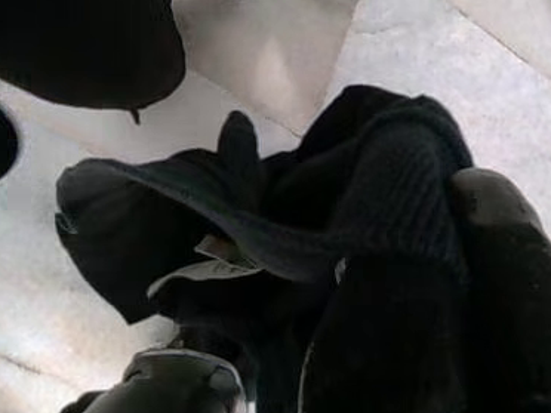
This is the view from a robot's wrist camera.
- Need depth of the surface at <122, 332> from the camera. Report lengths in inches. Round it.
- The surface at <122, 332> sits about 24 in away.
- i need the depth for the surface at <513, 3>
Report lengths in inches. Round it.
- It's roughly 24 in from the lens.
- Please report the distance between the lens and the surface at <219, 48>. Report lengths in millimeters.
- Maybe 600 mm.
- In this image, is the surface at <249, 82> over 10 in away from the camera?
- Yes.
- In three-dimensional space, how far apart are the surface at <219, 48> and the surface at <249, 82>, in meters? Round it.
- Close to 0.04 m.
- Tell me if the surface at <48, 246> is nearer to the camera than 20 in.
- No.
